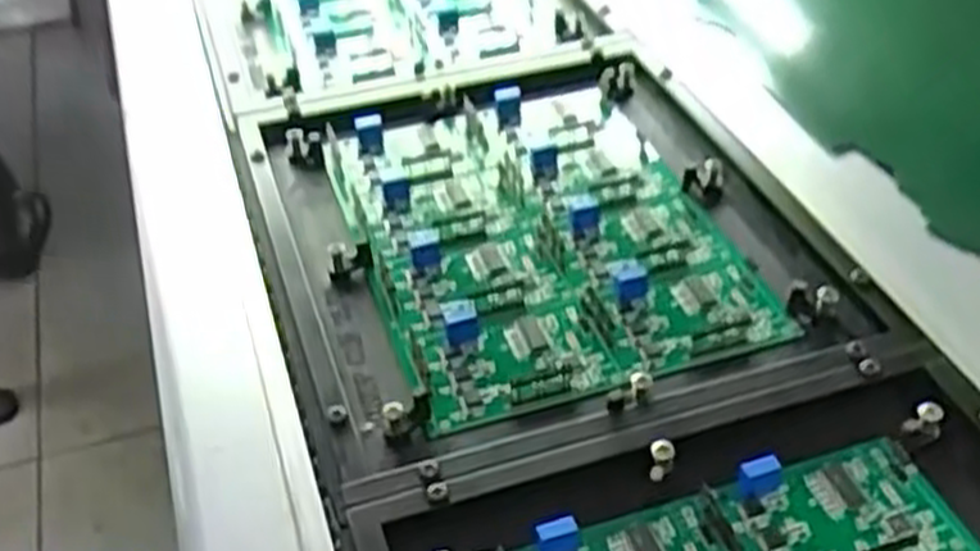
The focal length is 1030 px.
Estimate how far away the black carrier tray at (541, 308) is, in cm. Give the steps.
Edge pixels: (329, 496), (933, 347)
Actual size ≈ 28.2 cm
Size in the image = √((933 - 329)² + (496 - 347)²) = 622 px
Depth = focal length · actual size / size in the image = 1030 · 28.2 / 622 = 46.7 cm
